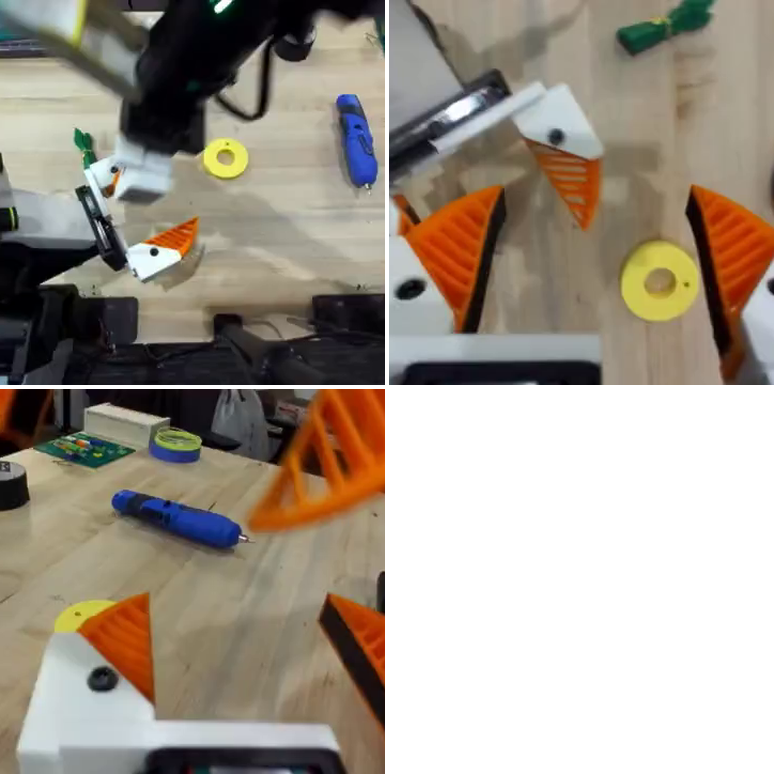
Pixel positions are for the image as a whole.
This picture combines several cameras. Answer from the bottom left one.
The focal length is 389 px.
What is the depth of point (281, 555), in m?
0.582
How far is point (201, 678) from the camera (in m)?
0.371
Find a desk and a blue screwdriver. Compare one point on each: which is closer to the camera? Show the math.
Desk: at (234, 618), depth ≈ 45.0 cm
Blue screwdriver: at (177, 516), depth ≈ 57.2 cm
Compare the depths: 45.0 < 57.2
Closer to the camera: desk
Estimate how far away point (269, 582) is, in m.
0.519
